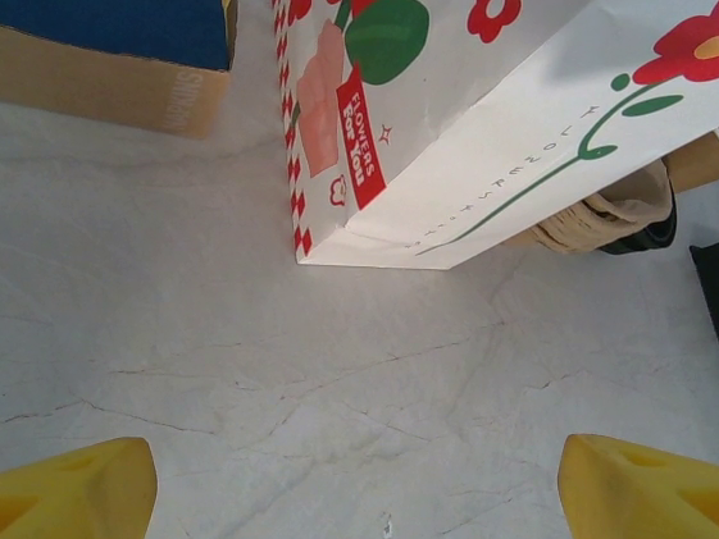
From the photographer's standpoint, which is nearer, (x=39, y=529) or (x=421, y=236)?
(x=39, y=529)

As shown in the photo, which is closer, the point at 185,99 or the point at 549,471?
the point at 185,99

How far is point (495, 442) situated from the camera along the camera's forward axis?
12.44 inches

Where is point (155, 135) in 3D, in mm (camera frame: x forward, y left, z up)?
(273, 112, 74)

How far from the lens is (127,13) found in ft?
0.801

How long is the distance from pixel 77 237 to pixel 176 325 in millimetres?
62

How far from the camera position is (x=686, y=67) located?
0.528 feet

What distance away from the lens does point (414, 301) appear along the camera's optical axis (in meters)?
0.323

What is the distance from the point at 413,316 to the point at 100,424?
0.600 ft

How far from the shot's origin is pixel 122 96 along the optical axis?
24.3 cm

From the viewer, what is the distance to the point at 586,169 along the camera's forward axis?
0.218 metres

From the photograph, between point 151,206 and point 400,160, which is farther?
point 151,206

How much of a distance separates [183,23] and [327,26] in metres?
0.074

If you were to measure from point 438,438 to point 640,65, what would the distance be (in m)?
0.218

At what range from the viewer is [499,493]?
0.304 m

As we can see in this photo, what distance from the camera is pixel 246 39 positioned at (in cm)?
32.8

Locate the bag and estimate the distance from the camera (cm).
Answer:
(487,92), 16.3 cm

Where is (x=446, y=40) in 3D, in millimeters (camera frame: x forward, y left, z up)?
(178, -31, 81)
